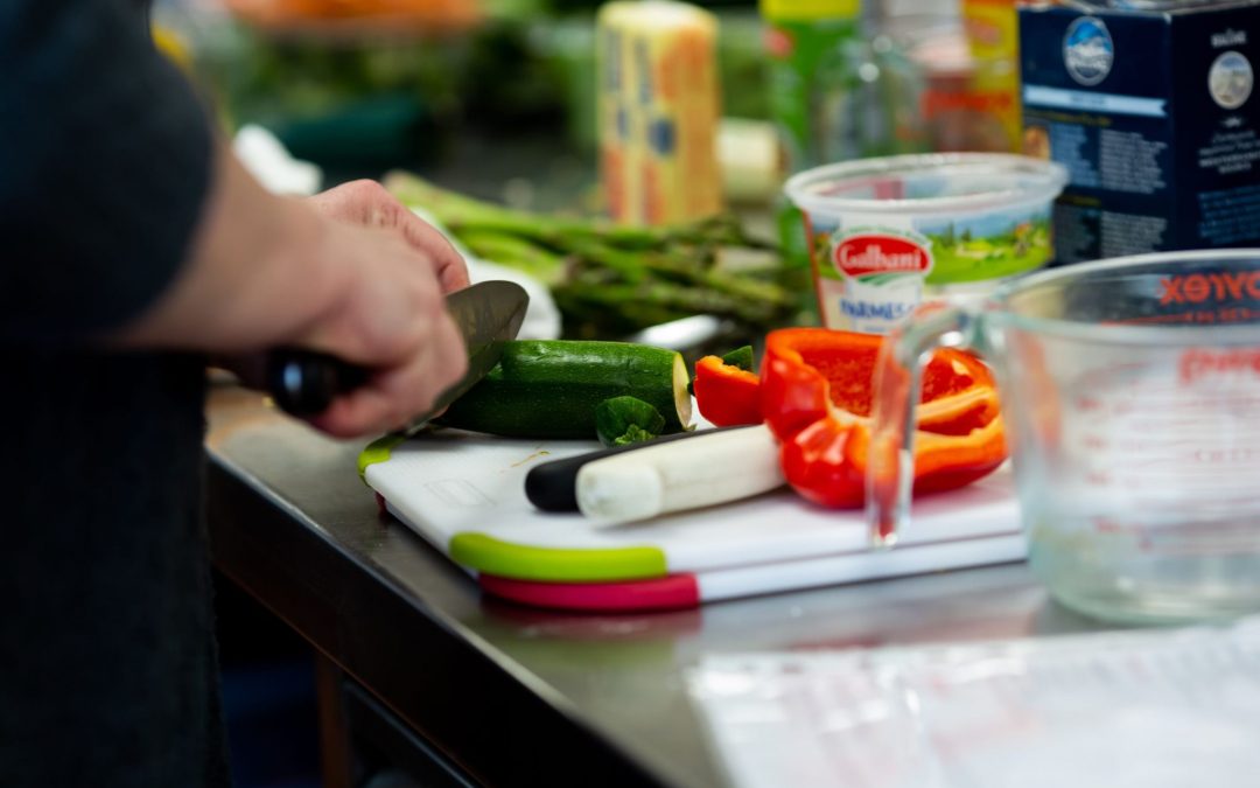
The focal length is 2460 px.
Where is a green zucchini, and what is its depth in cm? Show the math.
Location: (571, 388)
Edges: (435, 420), (687, 375)
Apparent size = √((687 − 435)² + (420 − 375)²) = 256 px
Physical size ≈ 10.9 cm
Distance = focal length × physical size / apparent size = 2460 × 10.9 / 256 = 104.7 cm
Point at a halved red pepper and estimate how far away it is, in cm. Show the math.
Location: (844, 409)
Edges: (760, 396), (1005, 439)
Apparent size = √((1005 − 760)² + (439 − 396)²) = 249 px
Physical size ≈ 9.6 cm
Distance = focal length × physical size / apparent size = 2460 × 9.6 / 249 = 94.8 cm
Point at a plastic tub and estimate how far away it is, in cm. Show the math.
Location: (922, 231)
Edges: (810, 253), (1065, 183)
Apparent size = √((1065 − 810)² + (253 − 183)²) = 264 px
Physical size ≈ 12.1 cm
Distance = focal length × physical size / apparent size = 2460 × 12.1 / 264 = 112.8 cm
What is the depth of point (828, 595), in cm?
91.1
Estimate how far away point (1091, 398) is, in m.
0.852
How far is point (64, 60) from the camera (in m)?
0.769
